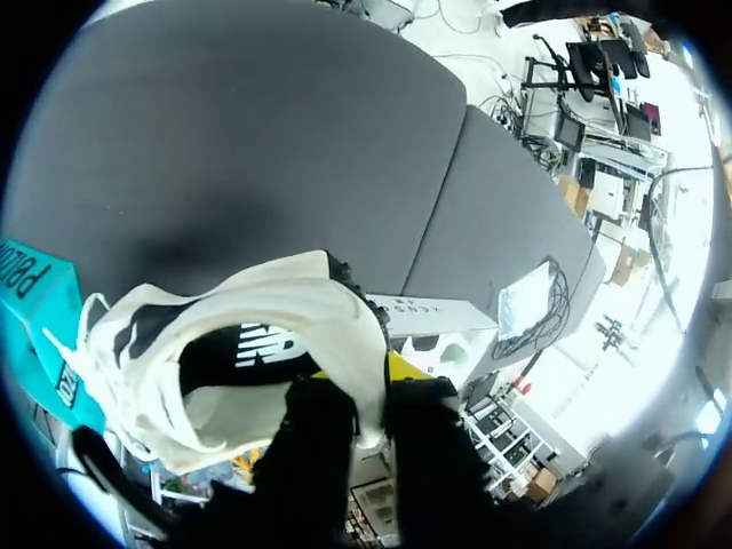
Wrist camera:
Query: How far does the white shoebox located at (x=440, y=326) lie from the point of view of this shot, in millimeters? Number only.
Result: 344
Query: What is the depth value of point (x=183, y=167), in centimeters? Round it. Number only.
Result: 20
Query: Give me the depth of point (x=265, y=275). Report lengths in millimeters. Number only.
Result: 135
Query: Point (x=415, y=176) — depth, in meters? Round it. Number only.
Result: 0.32
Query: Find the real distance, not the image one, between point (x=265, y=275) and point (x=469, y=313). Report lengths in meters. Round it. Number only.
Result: 0.39
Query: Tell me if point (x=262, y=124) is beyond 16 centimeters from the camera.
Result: yes
